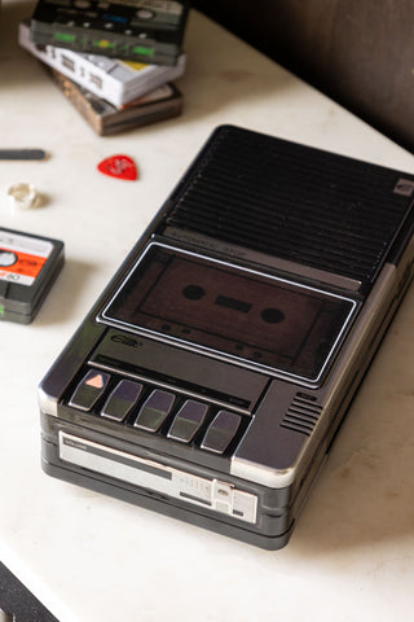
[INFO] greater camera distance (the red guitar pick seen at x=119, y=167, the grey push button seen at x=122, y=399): red guitar pick
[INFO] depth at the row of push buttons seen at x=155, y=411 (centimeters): 81
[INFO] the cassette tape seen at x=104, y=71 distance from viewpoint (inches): 42
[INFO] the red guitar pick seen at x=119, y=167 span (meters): 0.03
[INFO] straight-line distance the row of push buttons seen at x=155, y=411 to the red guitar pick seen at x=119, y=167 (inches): 11
